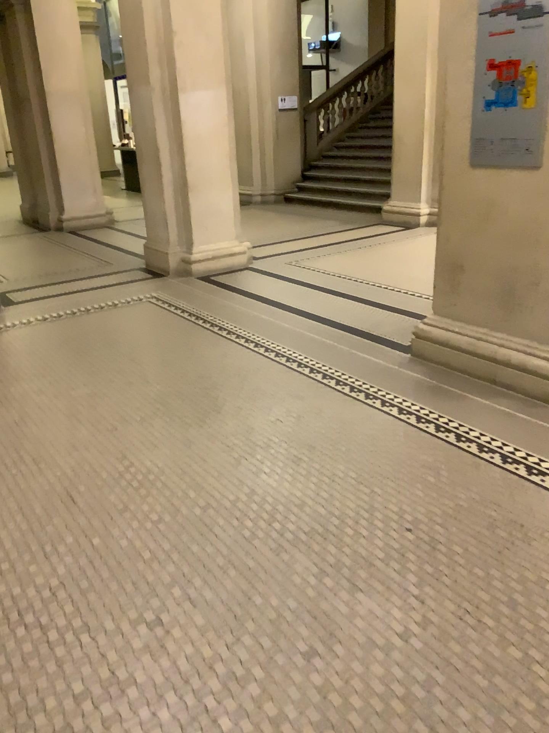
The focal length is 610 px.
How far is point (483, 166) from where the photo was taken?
3.29 meters

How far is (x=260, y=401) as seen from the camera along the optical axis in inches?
134

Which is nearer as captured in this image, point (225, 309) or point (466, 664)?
point (466, 664)

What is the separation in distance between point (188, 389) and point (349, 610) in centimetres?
192

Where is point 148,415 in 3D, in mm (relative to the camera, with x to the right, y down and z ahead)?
(-678, 308, 3311)

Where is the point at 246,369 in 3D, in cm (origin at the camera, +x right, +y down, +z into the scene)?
(-17, 7, 385)

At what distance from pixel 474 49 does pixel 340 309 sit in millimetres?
2159

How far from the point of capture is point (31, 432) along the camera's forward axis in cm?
319

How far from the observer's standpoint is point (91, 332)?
4648 millimetres

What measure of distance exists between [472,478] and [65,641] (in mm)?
1684

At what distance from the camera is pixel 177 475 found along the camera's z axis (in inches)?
107

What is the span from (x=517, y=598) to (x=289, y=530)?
0.83 meters

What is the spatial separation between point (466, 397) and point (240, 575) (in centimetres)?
177

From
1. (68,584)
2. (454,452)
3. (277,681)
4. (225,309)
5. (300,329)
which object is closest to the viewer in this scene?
(277,681)

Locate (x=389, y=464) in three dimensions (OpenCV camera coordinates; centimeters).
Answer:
(52, 47, 274)

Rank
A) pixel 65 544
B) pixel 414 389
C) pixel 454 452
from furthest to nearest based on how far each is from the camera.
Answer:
pixel 414 389 → pixel 454 452 → pixel 65 544

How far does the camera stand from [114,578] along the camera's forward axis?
211 centimetres

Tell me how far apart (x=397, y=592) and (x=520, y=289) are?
1.93 meters

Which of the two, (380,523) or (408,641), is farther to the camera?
(380,523)

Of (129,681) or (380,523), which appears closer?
(129,681)

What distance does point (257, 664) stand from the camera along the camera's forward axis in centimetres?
176

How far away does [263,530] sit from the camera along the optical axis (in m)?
2.34

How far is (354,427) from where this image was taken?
3092 mm
